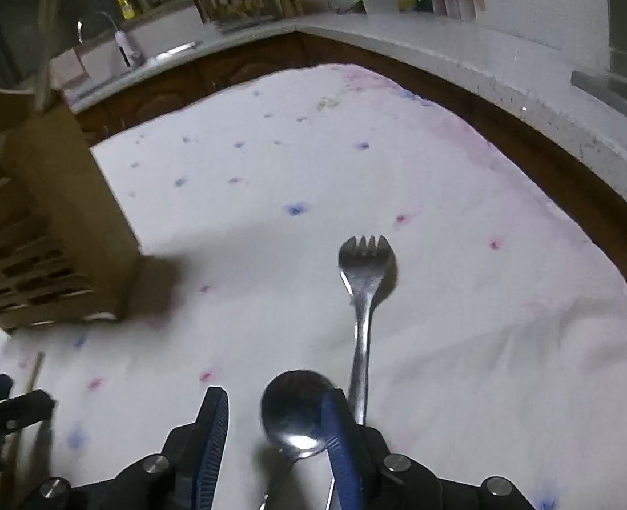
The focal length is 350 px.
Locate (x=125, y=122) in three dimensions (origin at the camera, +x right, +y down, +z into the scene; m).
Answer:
(-0.653, -0.506, 1.080)

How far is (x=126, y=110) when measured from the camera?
3.462 feet

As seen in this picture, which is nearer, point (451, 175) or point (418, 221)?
point (418, 221)

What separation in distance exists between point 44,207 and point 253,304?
0.417 feet

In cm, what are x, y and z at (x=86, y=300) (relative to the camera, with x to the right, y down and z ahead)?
(-14.3, 2.5, 18.9)

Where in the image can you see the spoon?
(295,422)

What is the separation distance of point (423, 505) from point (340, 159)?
0.261 meters

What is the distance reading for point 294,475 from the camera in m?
0.117

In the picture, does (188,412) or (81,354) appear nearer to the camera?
(188,412)

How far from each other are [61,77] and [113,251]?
69.64 inches

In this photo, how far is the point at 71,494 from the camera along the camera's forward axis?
5.5 centimetres

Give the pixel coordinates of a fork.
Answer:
(363,286)

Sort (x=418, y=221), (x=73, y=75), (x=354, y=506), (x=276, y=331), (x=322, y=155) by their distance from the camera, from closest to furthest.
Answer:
1. (x=354, y=506)
2. (x=276, y=331)
3. (x=418, y=221)
4. (x=322, y=155)
5. (x=73, y=75)

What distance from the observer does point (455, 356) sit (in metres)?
0.143

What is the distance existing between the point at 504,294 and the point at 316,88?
37.4cm

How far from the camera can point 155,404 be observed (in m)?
0.149

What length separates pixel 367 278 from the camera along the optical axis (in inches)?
7.19

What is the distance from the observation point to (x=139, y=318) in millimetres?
195

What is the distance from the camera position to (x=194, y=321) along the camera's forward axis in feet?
0.607
